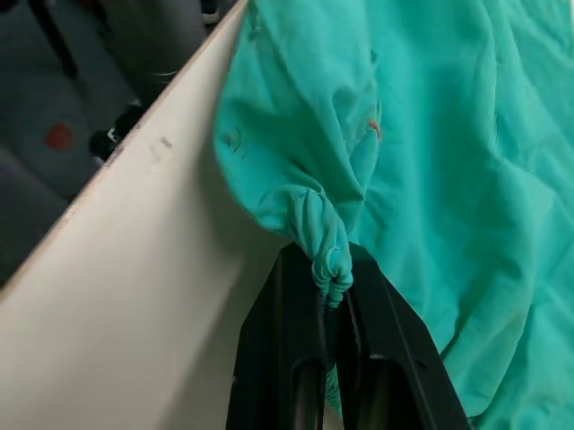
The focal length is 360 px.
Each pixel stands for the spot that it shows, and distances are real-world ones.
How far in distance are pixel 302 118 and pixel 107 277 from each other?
0.061 meters

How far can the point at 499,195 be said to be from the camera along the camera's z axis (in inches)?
4.64

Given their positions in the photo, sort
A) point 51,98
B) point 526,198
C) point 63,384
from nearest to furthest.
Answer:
point 63,384
point 526,198
point 51,98

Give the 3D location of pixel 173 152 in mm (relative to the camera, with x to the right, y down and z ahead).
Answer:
(-29, -16, 93)

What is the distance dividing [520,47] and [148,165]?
164 millimetres

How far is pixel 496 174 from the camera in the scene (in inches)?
4.66

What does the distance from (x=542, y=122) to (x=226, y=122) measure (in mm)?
132

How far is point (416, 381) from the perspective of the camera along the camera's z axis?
59 millimetres

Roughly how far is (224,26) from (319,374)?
0.276ft

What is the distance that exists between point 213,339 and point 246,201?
4.4 cm

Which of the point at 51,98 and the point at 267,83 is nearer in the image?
the point at 267,83

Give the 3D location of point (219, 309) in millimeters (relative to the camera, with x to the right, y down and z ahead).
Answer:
(-19, 28, 104)

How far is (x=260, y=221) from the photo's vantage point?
86 millimetres

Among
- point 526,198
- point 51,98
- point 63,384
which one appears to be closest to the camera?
point 63,384

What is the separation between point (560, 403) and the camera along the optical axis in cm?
12.9

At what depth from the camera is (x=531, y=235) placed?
11.7 centimetres

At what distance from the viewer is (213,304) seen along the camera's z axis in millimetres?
103

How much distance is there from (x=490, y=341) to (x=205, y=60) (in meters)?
0.122

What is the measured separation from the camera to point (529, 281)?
115mm

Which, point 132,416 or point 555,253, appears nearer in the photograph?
point 132,416

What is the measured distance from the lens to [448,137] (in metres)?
0.123

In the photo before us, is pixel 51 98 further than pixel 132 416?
Yes

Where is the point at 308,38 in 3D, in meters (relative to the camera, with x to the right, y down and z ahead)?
(0.006, -0.043, 0.085)
